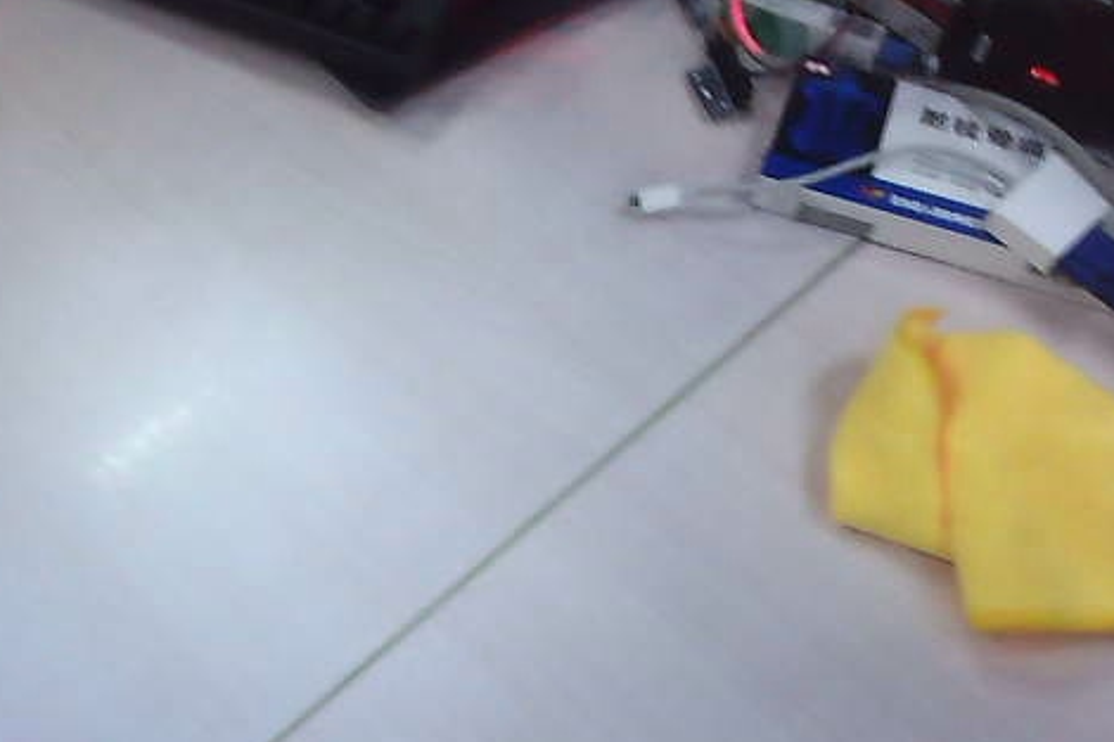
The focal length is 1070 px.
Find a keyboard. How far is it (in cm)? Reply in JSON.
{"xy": [392, 13], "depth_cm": 57.1}
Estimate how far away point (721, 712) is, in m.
0.439
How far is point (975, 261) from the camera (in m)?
0.546
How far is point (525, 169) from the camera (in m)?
0.579
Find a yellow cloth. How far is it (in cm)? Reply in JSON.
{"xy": [982, 451], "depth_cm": 45.7}
